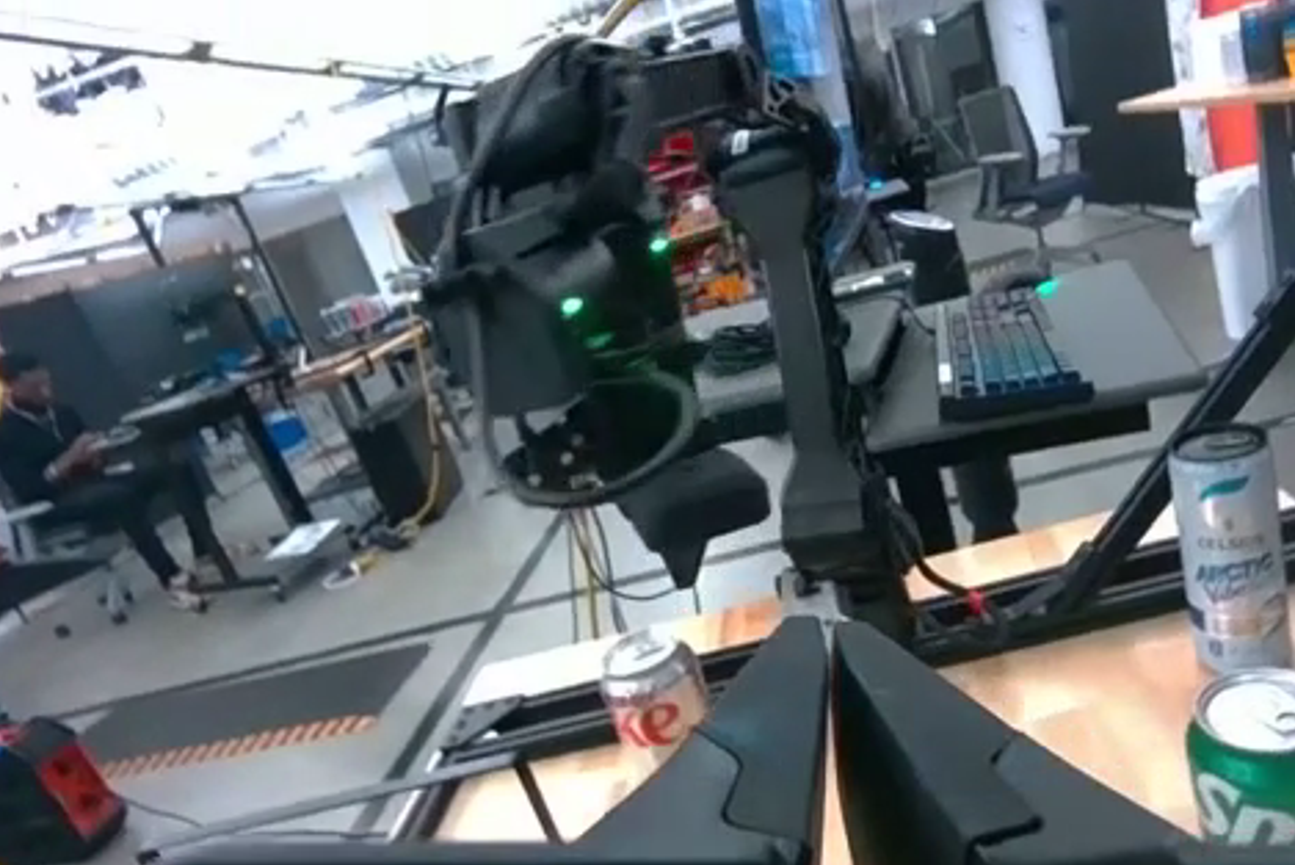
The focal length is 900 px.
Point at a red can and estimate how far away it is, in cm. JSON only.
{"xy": [655, 686], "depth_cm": 56.9}
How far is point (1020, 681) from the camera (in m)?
0.635
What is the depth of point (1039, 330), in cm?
109.0
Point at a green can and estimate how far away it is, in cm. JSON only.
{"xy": [1274, 755], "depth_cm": 35.5}
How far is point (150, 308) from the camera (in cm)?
374.8
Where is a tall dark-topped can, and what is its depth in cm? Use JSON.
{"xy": [1219, 465], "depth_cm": 52.1}
